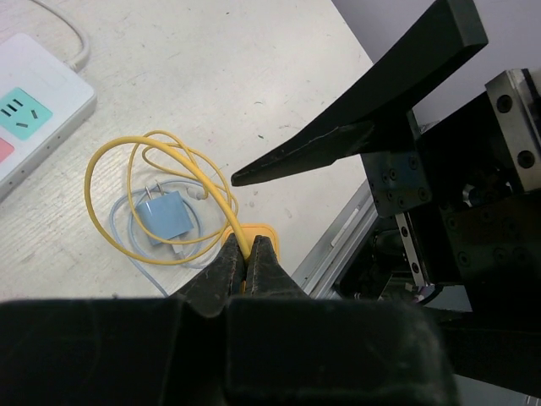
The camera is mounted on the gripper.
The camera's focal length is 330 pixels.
How far in front of the tool tip does the white power strip sit along the gripper's pointing direction, ignoring sideways offset? Reply in plain English. Answer: Counting only the direction the gripper points, the white power strip is ahead of the jaw tips by 6.5 inches.
How should I move, left or right, to get my gripper in line with the white power strip? Reply in plain English. Answer: Relative to the end effector, the white power strip falls on the left.
